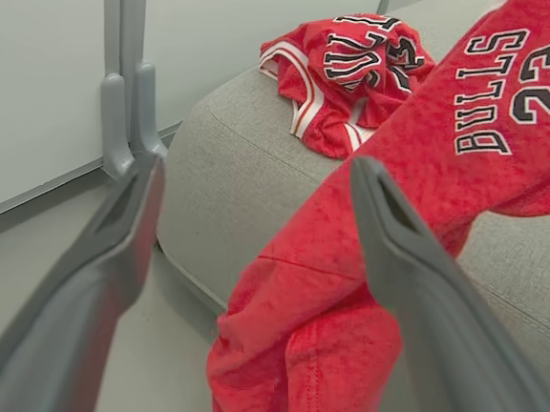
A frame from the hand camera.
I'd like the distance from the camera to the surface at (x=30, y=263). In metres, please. 0.705 metres.
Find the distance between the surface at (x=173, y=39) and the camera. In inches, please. 31.1 inches.
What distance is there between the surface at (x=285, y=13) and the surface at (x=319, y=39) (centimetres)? 61.4 centimetres.
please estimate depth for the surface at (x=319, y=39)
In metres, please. 0.469 metres.
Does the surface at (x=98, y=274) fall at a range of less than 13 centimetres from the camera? Yep.
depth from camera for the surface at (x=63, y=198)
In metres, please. 0.819 metres.
